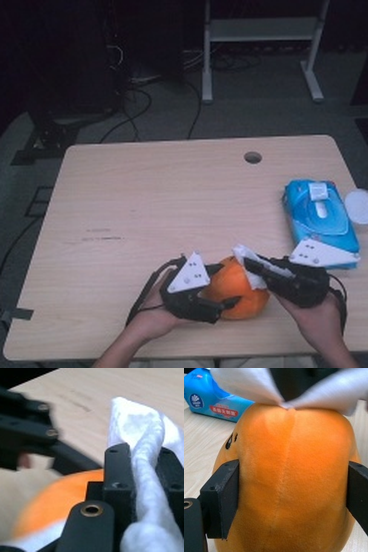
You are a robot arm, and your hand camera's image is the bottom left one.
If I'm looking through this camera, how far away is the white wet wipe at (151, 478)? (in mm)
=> 85 millimeters
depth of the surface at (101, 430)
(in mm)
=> 379 millimeters
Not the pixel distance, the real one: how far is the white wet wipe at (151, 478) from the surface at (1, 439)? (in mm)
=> 105 millimeters
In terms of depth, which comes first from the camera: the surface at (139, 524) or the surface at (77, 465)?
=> the surface at (139, 524)
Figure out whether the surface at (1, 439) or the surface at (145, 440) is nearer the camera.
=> the surface at (145, 440)
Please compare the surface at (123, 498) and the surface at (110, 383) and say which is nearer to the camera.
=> the surface at (123, 498)
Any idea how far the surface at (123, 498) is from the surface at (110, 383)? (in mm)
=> 439 millimeters
